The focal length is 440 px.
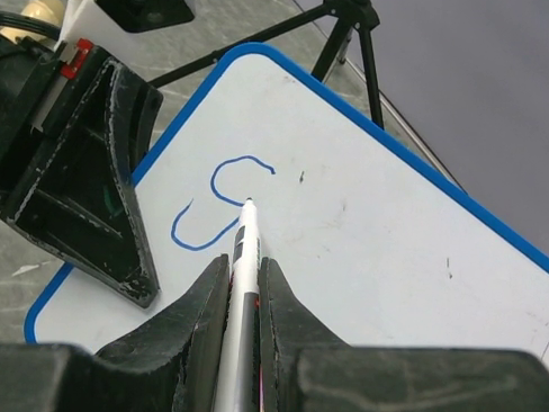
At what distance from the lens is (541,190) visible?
64.2cm

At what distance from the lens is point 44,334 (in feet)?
0.797

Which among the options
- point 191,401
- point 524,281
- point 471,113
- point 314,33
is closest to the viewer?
point 191,401

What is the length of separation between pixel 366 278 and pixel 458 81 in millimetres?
580

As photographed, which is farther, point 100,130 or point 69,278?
point 69,278

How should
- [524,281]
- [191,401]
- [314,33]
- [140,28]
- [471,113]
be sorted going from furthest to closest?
[314,33]
[471,113]
[140,28]
[524,281]
[191,401]

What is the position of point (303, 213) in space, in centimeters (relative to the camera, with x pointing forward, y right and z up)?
(22.9, 1.5, -0.4)

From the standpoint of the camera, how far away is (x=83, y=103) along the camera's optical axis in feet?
0.698

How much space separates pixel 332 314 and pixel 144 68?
1.781 ft

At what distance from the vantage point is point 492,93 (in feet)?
2.164

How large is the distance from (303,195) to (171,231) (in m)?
0.073

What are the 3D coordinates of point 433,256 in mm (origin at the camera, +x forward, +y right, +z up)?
(219, 78, -25)

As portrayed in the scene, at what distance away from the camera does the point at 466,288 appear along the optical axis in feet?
0.709

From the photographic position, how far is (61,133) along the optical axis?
0.212 metres

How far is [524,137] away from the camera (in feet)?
2.099

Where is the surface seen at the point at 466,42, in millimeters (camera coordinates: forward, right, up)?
(668, 285, 244)

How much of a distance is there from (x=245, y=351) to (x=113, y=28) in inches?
7.66

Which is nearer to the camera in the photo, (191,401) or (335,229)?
(191,401)

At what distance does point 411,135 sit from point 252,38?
37.5 centimetres

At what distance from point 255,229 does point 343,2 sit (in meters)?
0.394

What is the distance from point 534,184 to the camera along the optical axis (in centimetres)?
64.8

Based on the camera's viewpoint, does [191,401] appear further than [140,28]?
No

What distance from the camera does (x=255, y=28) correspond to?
2.562 ft
